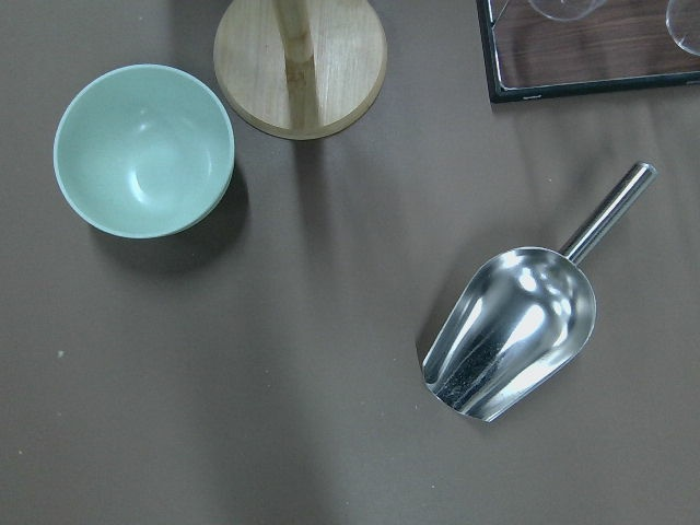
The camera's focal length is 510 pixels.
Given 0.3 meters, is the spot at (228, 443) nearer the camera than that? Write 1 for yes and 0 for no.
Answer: 0
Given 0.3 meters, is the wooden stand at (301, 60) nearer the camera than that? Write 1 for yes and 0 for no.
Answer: 0
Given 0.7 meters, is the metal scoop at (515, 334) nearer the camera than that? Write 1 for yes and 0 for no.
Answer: 1
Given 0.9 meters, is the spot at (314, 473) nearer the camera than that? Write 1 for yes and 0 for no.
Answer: 1
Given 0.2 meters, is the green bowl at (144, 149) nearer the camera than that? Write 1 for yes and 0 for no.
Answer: 0
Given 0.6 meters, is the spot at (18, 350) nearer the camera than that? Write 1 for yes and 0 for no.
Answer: 1
